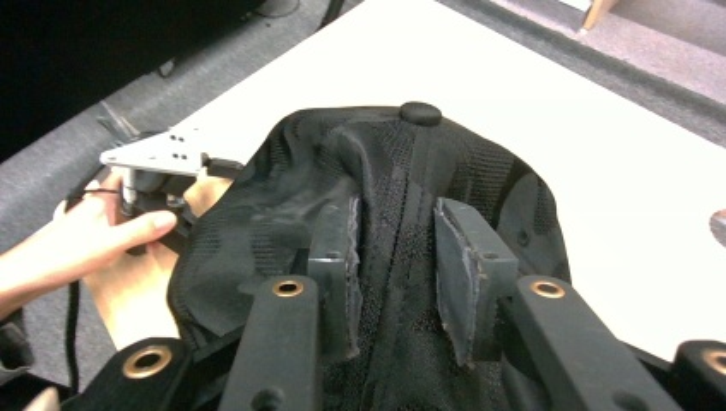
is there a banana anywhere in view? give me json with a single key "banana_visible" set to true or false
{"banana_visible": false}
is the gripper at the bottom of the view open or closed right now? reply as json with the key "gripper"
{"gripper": "open"}
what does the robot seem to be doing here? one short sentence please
it seems to be reaching in to grab a black cap.
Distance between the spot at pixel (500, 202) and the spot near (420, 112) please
6 centimetres
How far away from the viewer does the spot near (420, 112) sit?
14 centimetres
